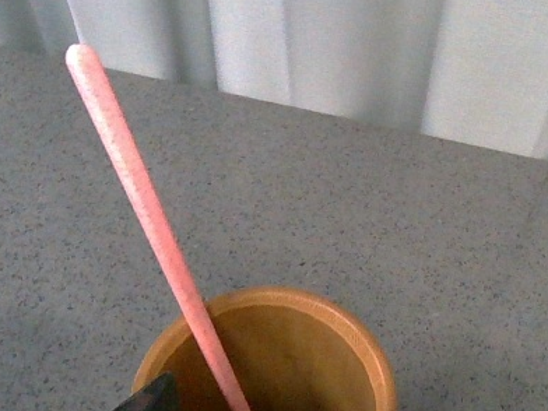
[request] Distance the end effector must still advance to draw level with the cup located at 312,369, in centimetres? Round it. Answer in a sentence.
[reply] To be level with the cup located at 312,369, the gripper must still advance 10 centimetres.
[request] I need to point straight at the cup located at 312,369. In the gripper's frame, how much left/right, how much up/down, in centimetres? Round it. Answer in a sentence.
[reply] Aligning the claw with the cup located at 312,369 in the gripper frame takes 2 centimetres to the left and 8 centimetres down.
